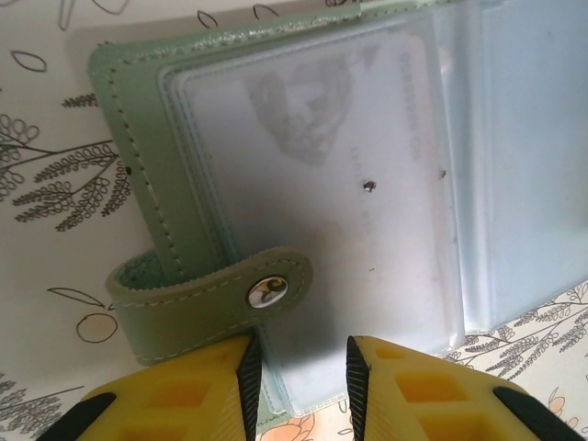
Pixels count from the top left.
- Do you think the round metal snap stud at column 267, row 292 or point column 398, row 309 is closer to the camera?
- Out of the round metal snap stud at column 267, row 292 and point column 398, row 309, closest to the camera is the round metal snap stud at column 267, row 292.
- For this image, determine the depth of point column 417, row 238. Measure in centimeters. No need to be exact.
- Point column 417, row 238 appears at a camera distance of 10 cm.
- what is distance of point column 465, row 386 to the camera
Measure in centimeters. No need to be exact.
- From the viewpoint of this photo, point column 465, row 386 is 6 cm away.
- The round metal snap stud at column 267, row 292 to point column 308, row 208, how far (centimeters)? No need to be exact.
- The 3D distance between the round metal snap stud at column 267, row 292 and point column 308, row 208 comes to 2 cm.
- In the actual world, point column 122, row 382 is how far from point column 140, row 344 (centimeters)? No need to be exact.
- Measured in 3D, the distance from point column 122, row 382 to point column 140, row 344 is 1 cm.
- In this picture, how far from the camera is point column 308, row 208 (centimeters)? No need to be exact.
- Along the camera's viewing axis, point column 308, row 208 is 9 cm out.
